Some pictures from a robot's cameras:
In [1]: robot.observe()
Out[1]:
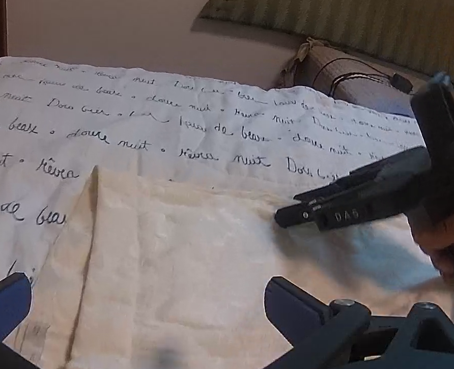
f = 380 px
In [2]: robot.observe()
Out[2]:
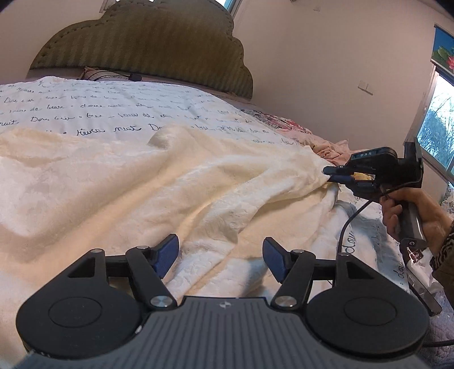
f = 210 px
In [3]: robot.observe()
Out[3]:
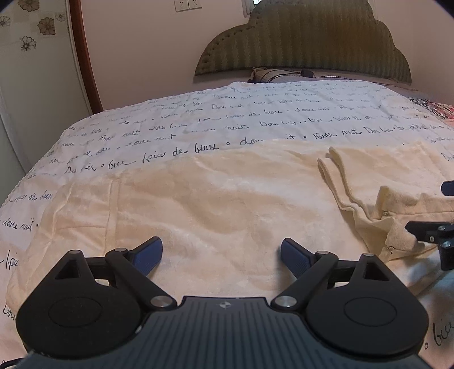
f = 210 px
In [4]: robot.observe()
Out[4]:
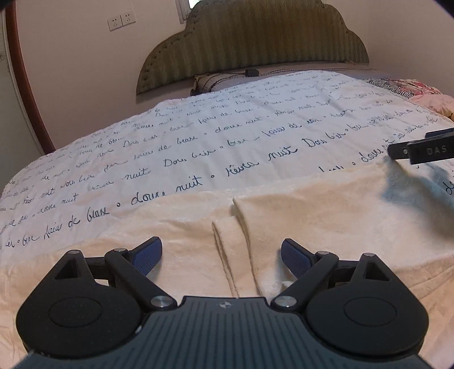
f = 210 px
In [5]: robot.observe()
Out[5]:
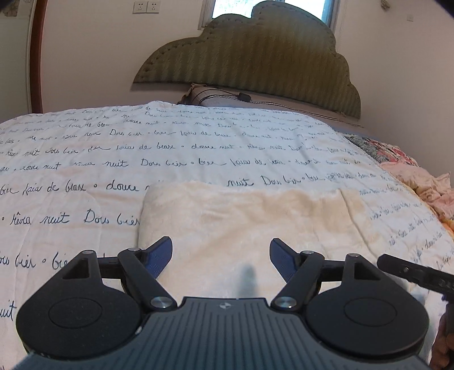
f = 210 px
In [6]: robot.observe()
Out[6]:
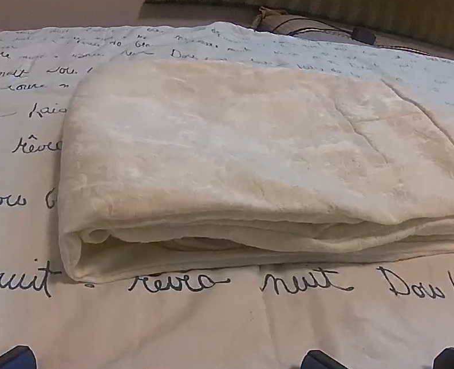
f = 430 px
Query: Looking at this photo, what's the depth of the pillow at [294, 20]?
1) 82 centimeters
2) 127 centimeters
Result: 2
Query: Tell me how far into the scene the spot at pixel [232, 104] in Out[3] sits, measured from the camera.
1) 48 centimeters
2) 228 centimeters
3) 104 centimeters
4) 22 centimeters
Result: 1
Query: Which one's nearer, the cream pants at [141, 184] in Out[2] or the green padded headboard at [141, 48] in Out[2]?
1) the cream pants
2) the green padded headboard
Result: 1
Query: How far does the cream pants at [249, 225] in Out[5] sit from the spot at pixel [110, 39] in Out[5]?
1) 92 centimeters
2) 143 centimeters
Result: 2
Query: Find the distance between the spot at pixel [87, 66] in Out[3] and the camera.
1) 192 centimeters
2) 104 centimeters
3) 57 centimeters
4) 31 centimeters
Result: 2
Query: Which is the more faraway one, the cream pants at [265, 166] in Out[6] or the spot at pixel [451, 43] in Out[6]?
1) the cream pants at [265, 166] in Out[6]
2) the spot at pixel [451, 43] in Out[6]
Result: 2
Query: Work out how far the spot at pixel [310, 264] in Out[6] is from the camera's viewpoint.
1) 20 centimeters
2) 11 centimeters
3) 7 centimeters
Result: 1
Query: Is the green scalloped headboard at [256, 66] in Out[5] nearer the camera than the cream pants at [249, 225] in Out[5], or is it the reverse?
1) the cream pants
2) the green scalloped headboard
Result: 1
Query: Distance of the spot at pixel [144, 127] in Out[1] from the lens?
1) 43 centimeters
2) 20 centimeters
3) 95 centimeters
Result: 1
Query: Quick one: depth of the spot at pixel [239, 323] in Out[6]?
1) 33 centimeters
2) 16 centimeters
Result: 2
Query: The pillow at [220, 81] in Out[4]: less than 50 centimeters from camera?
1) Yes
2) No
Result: 2
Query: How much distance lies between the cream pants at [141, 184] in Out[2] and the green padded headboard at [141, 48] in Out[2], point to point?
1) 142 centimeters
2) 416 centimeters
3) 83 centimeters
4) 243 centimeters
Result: 1
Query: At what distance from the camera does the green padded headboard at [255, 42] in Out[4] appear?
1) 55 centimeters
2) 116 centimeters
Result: 2
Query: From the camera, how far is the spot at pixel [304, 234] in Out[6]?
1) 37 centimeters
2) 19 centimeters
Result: 2
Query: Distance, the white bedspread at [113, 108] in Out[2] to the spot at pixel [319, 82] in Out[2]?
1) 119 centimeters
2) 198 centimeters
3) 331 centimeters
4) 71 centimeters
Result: 2
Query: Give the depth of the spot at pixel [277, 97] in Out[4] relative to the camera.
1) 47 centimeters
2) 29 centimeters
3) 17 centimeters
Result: 1
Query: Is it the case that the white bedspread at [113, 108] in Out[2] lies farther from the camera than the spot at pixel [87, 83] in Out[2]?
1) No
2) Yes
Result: 1
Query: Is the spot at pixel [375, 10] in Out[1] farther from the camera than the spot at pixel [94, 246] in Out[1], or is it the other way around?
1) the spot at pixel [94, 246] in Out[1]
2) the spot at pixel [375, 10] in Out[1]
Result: 2
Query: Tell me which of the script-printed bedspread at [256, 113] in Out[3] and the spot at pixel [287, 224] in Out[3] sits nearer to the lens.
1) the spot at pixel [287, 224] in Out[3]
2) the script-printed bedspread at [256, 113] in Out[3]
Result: 1
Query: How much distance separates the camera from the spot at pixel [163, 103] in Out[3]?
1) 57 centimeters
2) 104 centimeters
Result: 1
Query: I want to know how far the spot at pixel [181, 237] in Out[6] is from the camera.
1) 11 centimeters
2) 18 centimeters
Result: 2
